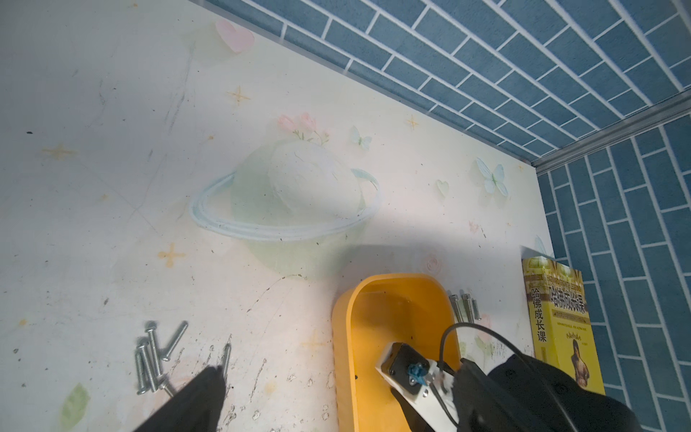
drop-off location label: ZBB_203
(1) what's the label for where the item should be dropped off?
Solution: ZBB_203
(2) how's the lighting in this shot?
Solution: fairly soft and a bit dim, with some shadows
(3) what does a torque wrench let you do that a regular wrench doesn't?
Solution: it lets you tighten a bolt or nut to a specific torque.
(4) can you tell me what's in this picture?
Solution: a pale, worn table with a faded ringed planet design holds some loose screws, a yellow-orange bin and a yellow book, with blue brick-patterned walls behind and dark gripper parts at the bottom.
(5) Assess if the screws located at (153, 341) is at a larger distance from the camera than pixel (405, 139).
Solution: No
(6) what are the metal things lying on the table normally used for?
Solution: they're screws, normally used for fastening parts or materials together.
